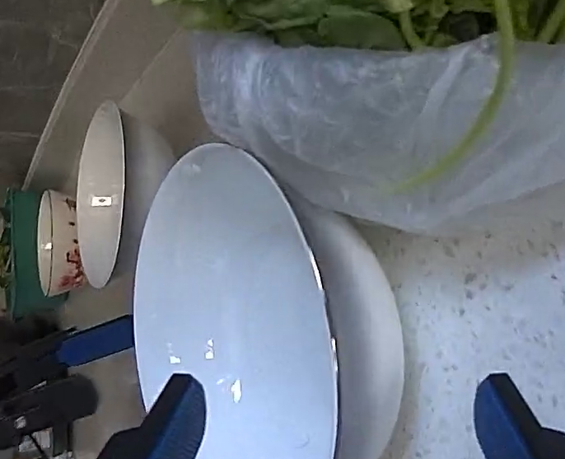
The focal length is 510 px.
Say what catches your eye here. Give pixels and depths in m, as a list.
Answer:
- deeper white bowl (368, 332): 0.139 m

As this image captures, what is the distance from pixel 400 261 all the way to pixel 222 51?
0.308ft

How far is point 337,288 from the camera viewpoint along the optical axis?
13.5cm

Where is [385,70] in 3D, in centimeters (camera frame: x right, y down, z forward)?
(2.3, -3.6, 10.8)

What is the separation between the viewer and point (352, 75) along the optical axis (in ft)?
0.362

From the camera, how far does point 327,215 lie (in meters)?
0.149

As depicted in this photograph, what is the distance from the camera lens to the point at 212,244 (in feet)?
0.723

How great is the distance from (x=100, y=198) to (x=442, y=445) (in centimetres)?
27.5

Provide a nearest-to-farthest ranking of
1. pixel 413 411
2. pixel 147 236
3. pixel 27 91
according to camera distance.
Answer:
pixel 413 411, pixel 147 236, pixel 27 91

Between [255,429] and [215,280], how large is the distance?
0.070 metres

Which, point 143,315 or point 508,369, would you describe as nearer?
point 508,369

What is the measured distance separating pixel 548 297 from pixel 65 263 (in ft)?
1.427

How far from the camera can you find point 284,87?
0.391 ft

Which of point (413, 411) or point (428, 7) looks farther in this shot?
point (413, 411)

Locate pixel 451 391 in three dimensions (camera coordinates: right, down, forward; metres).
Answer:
(0.055, 0.054, 0.155)

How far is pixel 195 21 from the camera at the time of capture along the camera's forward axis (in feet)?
0.475

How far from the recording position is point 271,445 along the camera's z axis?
204 millimetres

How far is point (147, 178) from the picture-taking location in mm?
266
